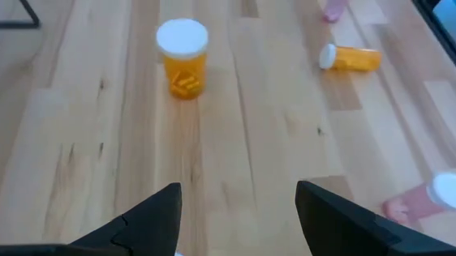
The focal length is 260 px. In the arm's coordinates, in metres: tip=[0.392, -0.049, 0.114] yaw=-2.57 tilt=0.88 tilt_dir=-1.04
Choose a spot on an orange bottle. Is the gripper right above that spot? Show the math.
Orange bottle: pixel (182, 35)
Spot straight below the gripper: (219, 247)
Gap right in the picture: about -0.037 m
Gap up in the picture: about 0.162 m
Picture right, in the arm's axes = (cos(yaw), sin(yaw)) = (cos(-2.57), sin(-2.57)) = (-0.841, -0.541)
Picture up, in the arm's axes = (-sin(yaw), cos(yaw)) = (0.541, -0.841)
Move = gap right * picture right + gap up * picture up = -0.037 * (-0.841, -0.541) + 0.162 * (0.541, -0.841) = (0.119, -0.116) m
New position = tip + move = (0.392, -0.049) + (0.119, -0.116) = (0.511, -0.165) m
Distance to move = sqrt(0.119^2 + (-0.116)^2) = 0.166 m
Lined up (within 0.02 m)? 0.166 >= 0.02, so no
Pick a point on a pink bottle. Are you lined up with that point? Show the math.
Pink bottle: pixel (443, 194)
Spot straight below the gripper: (219, 247)
Gap right in the picture: about 0.148 m
Gap up in the picture: about 0.024 m
Picture right, in the arm's axes = (cos(yaw), sin(yaw)) = (cos(-2.57), sin(-2.57)) = (-0.841, -0.541)
Picture up, in the arm's axes = (-sin(yaw), cos(yaw)) = (0.541, -0.841)
Move = gap right * picture right + gap up * picture up = 0.148 * (-0.841, -0.541) + 0.024 * (0.541, -0.841) = (-0.111, -0.100) m
New position = tip + move = (0.392, -0.049) + (-0.111, -0.100) = (0.281, -0.149) m
Distance to move = sqrt((-0.111)^2 + (-0.100)^2) = 0.149 m
Lined up (within 0.02 m)? 0.149 >= 0.02, so no
